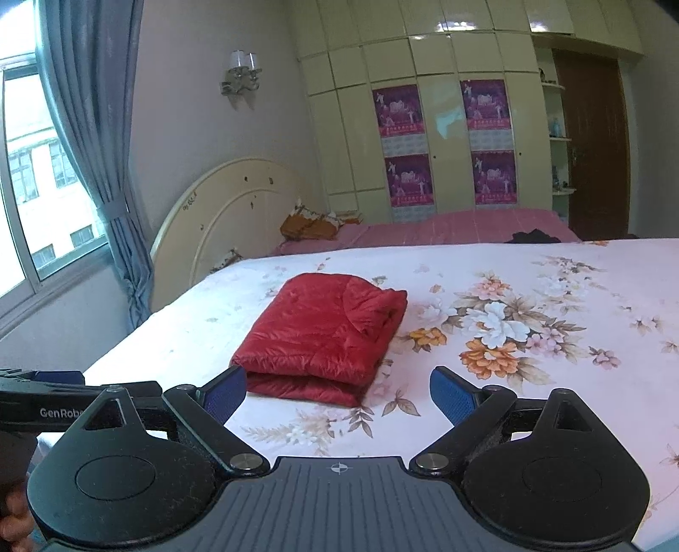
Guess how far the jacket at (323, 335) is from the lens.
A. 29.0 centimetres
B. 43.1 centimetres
B

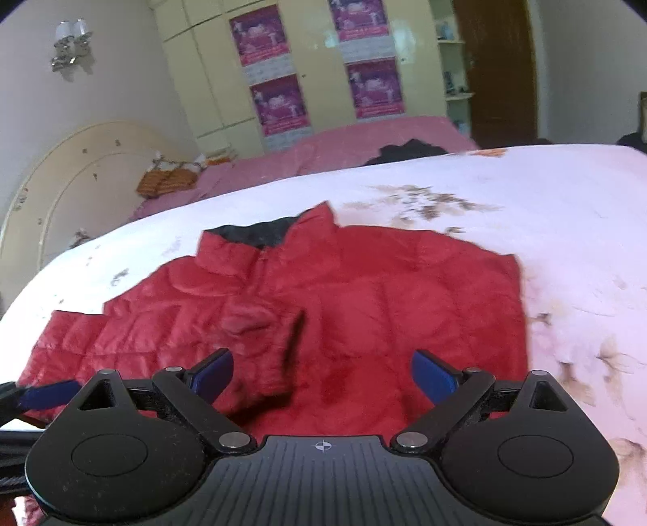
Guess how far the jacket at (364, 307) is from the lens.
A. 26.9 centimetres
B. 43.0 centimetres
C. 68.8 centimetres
A

